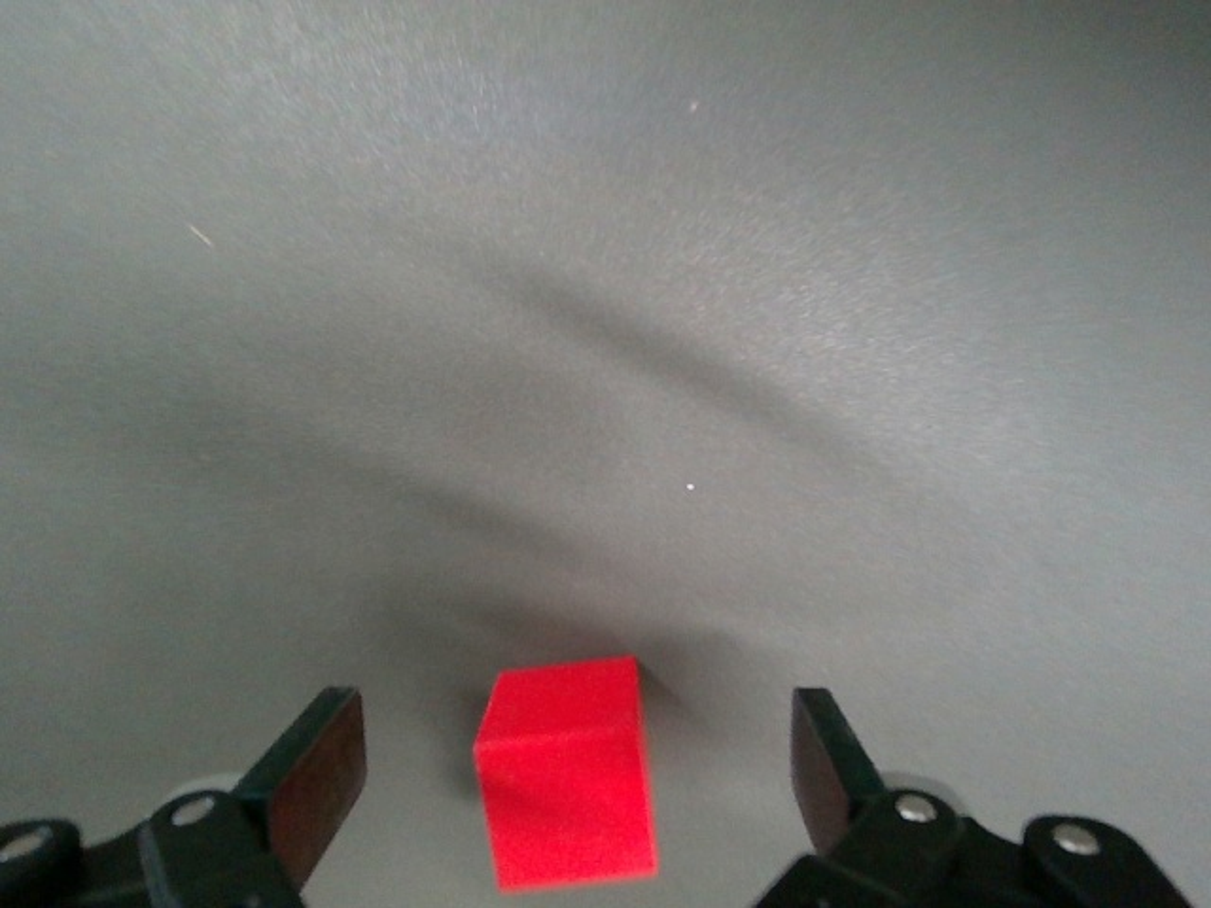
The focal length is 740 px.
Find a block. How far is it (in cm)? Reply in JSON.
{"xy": [561, 755], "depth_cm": 15.0}
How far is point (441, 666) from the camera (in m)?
0.187
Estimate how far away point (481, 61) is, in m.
0.168
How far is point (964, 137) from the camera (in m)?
0.172
